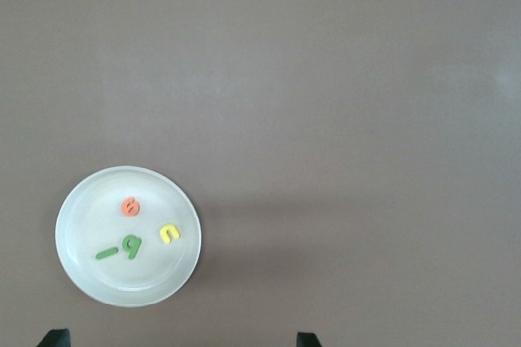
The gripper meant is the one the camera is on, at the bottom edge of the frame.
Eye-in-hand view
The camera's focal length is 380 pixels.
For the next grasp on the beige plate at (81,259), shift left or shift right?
Left

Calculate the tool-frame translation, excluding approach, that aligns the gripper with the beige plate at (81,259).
17.1 centimetres left, 6.7 centimetres down

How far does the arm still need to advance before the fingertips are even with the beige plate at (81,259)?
37.5 centimetres

